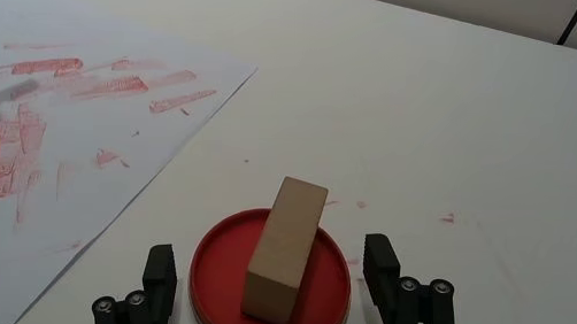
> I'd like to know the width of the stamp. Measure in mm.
18 mm.
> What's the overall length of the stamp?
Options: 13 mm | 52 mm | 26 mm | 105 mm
52 mm
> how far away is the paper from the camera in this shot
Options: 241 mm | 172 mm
241 mm
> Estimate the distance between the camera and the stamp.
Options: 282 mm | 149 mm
149 mm
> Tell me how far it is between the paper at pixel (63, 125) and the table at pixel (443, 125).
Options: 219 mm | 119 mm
219 mm
